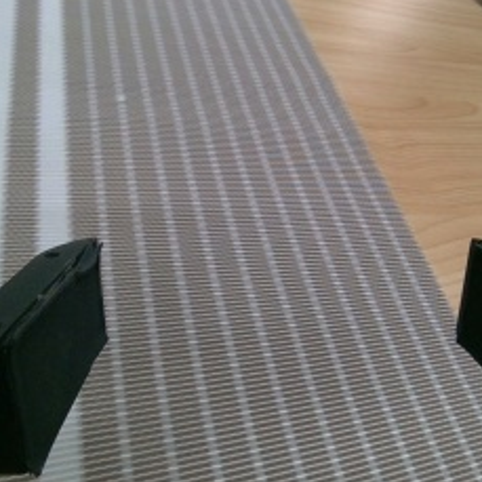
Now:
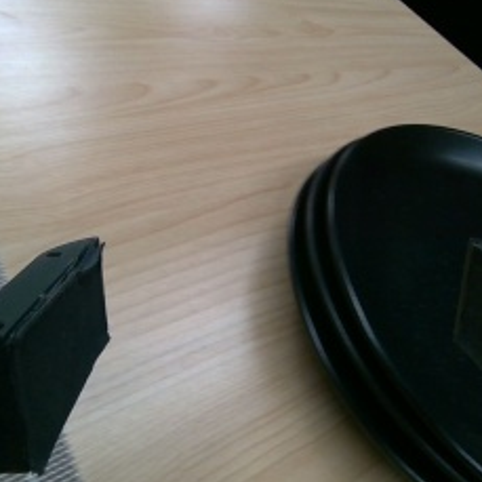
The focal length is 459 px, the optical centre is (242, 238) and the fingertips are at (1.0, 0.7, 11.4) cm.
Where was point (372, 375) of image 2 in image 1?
out of view
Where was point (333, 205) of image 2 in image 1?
out of view
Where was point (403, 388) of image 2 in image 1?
out of view
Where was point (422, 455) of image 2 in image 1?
out of view
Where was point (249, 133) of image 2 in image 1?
out of view
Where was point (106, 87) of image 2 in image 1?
[445, 101]
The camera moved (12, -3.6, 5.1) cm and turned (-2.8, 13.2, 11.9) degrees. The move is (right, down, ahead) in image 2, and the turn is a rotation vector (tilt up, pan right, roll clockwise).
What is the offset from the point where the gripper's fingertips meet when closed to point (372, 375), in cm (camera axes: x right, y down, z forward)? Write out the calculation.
Same point in image 1: out of view, so can't triangulate
Depth ≈ 15.4 cm
Right of the camera = (x − centre x) × depth / focal length = (372 − 242) × 15.4 / 459 = 4.4 cm
Down from the camera = (y − centre y) × depth / focal length = (375 − 238) × 15.4 / 459 = 4.6 cm
Offset = (right, down, depth) − fingertips = (4.4, 4.6, 15.4) − (1.0, 0.7, 11.4) = (3.4, 3.9, 4.0) cm
Between the fingers? no
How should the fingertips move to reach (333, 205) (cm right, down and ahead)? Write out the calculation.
Same point in image 1: out of view, so can't triangulate
Depth ≈ 19.0 cm
Right of the camera = (x − centre x) × depth / focal length = (333 − 242) × 19.0 / 459 = 3.8 cm
Down from the camera = (y − centre y) × depth / focal length = (205 − 238) × 19.0 / 459 = -1.4 cm
Offset = (right, down, depth) − fingertips = (3.8, -1.4, 19.0) − (1.0, 0.7, 11.4) = (2.8, -2.1, 7.6) cm
Between the fingers? no
